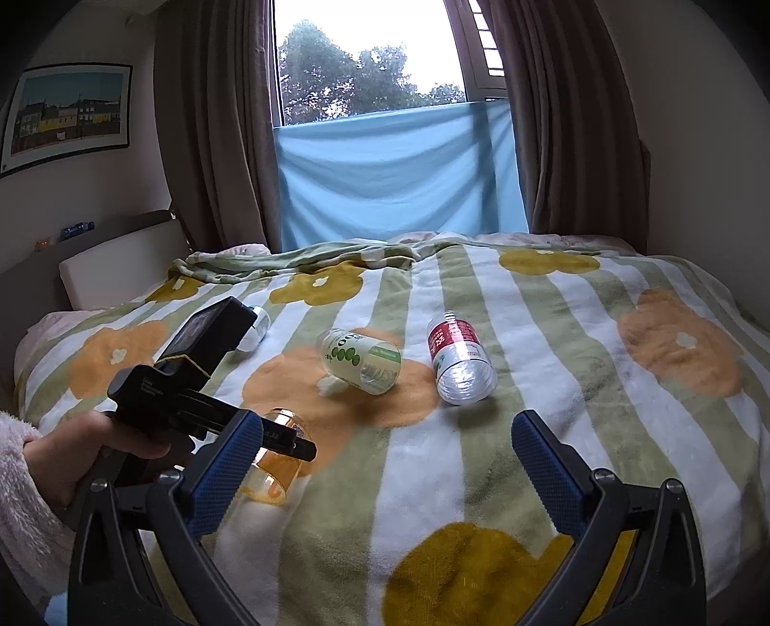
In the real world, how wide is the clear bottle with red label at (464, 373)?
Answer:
59 mm
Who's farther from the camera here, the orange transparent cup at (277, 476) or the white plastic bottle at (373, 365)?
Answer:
The white plastic bottle
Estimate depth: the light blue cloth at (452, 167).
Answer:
1095 mm
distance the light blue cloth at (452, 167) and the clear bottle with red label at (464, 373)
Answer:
1096 mm
